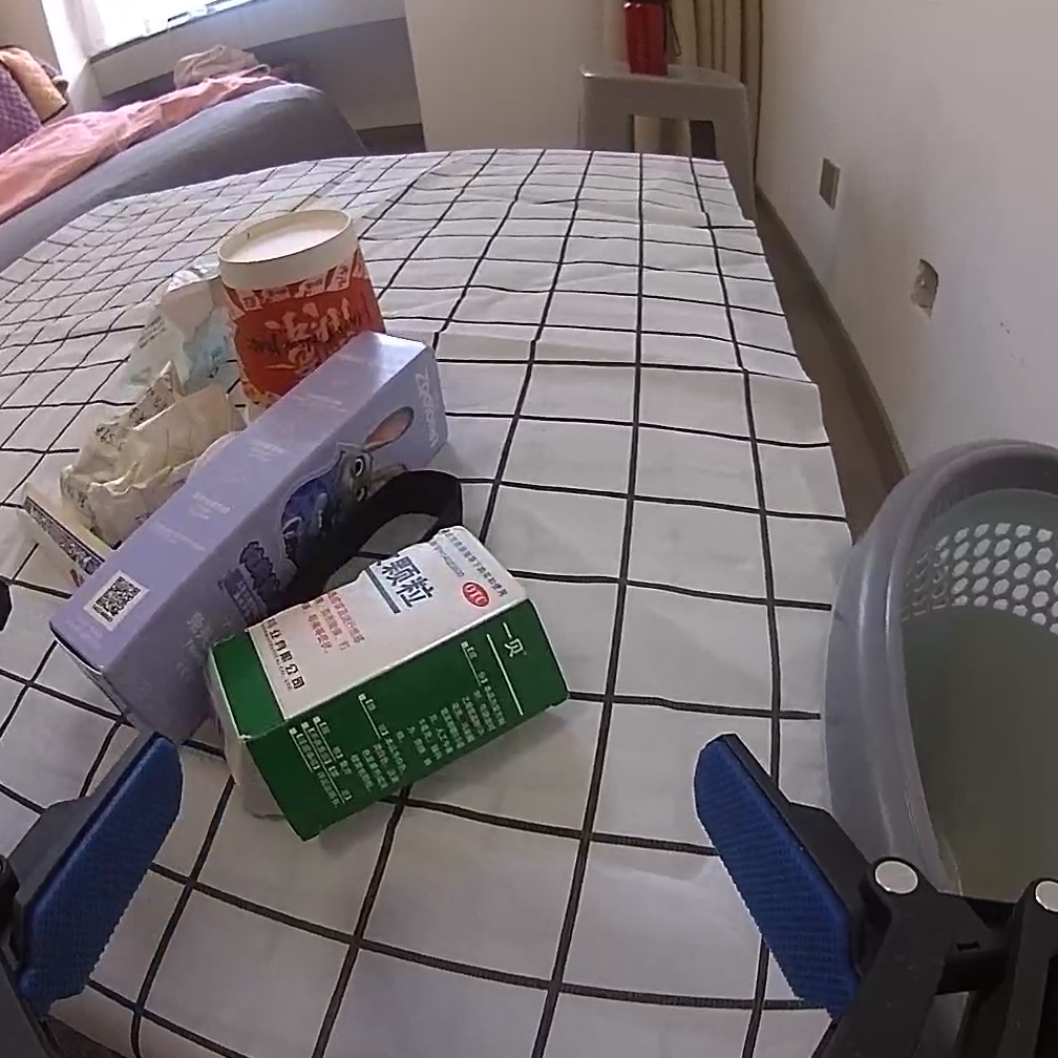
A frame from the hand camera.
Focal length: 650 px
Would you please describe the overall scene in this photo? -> A gripper with blue pads is positioned over a surface covered in a white cloth with a black grid pattern, where boxes, a paper tub and some crumpled wrappers are gathered. A grey basket stands to the right, next to a pale wall. In the background there are a stool with a red object on it, a curtain, a window and some pink bedding.
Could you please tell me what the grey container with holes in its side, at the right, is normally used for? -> A basket like this is normally used for holding things such as laundry or household items.
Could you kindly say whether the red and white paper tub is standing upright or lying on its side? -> The tub is standing upright.
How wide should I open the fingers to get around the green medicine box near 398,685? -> About 0.054 m, judging by the image.
